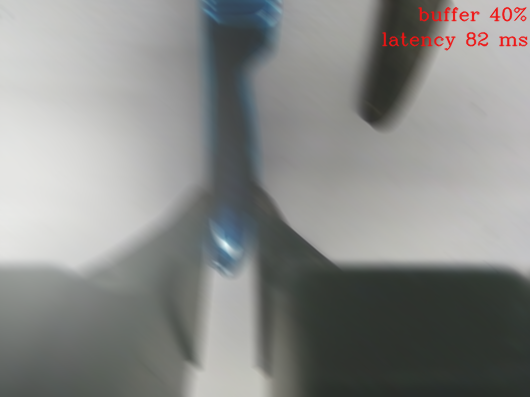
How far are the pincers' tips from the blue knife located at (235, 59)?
roughly 57 millimetres
